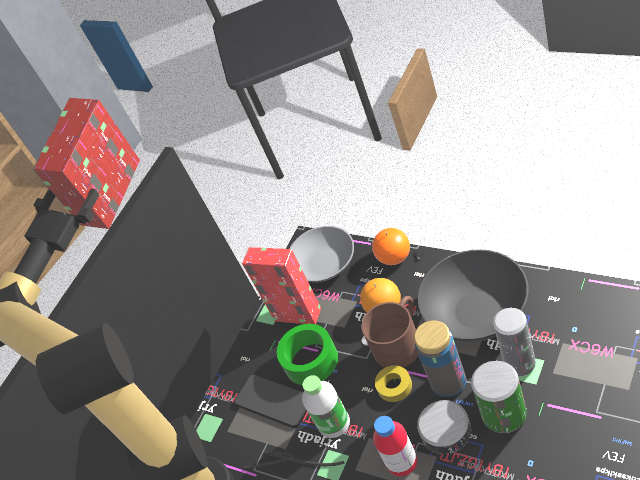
[request] In terms of distance from the camera, does the mug at (389, 328) exceed the bottle at (394, 446)? Yes or no?
[reply] yes
[request] From the camera, how far is the phone at (272, 401)? Round it. Tell me briefly.
[reply] Looks like 1.7 meters.
[request] depth of the box at (282, 285)
Round it. Tell me briefly.
[reply] Around 1.7 meters.
[request] What depth does the camera see the spot at (42, 248) at? Round it. Answer in a sentence.
[reply] The depth is 1.6 meters.
[request] What's the spatial distance between the bottle at (394, 446) and the phone at (272, 401)? Round it. Answer in a sentence.
[reply] I'd say 0.3 meters.
